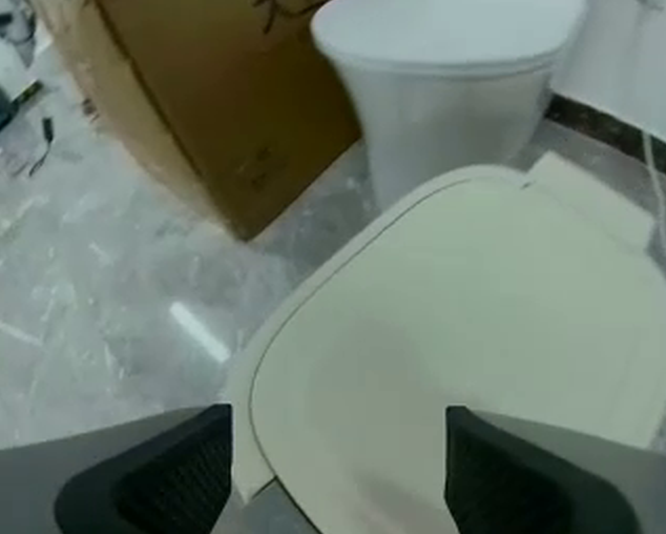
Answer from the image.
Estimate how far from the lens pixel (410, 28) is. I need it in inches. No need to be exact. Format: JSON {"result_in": 13}
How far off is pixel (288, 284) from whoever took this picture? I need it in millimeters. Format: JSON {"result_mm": 662}
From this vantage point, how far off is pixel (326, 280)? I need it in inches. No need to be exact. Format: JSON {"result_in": 7}
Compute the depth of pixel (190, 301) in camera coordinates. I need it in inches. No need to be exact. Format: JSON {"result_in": 27}
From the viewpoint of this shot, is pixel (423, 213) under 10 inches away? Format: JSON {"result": true}
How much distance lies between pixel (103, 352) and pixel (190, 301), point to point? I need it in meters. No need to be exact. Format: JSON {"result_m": 0.25}
